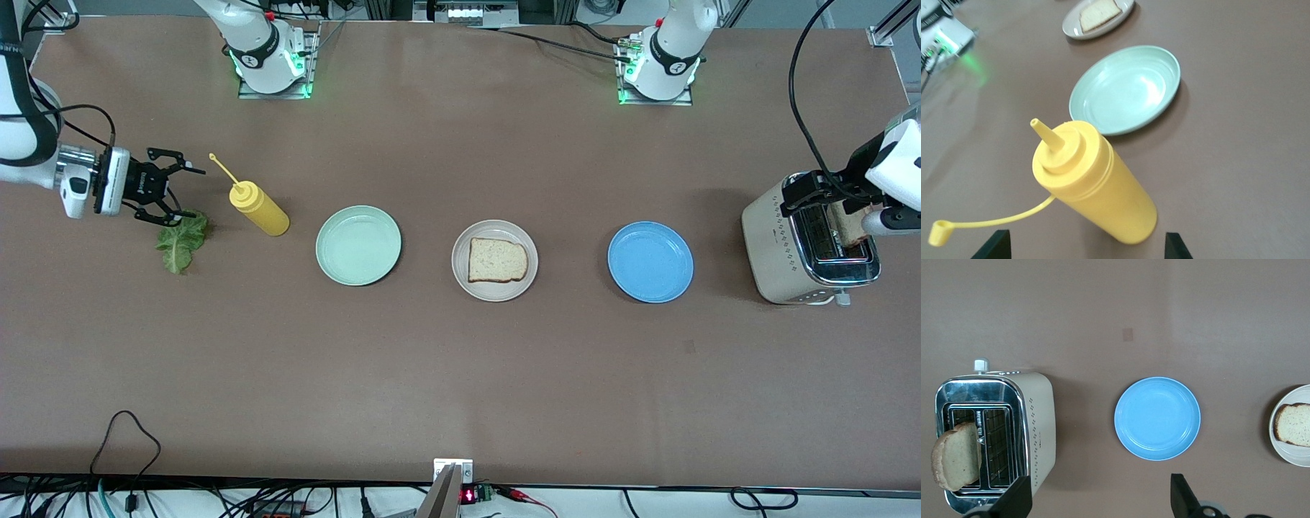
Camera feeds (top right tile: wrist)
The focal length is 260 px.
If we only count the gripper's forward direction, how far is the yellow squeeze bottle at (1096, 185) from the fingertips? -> 36 mm
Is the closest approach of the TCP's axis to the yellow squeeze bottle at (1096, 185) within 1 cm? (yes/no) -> no
